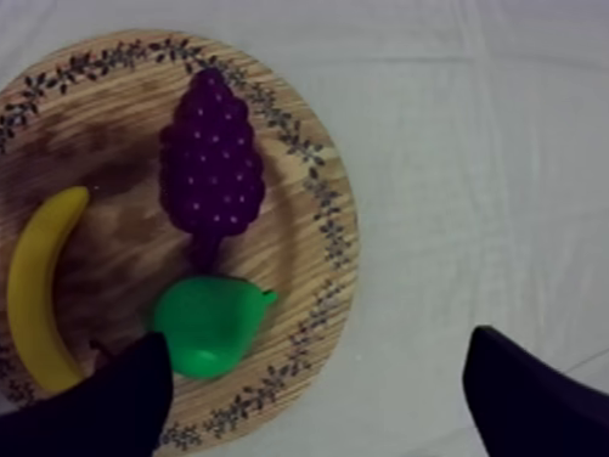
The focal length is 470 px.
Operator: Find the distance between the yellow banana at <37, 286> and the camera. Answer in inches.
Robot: Around 11.0 in
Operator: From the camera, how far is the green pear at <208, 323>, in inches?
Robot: Around 12.1 in
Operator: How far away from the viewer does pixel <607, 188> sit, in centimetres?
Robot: Around 48.4 cm
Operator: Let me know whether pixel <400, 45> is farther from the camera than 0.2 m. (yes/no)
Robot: Yes
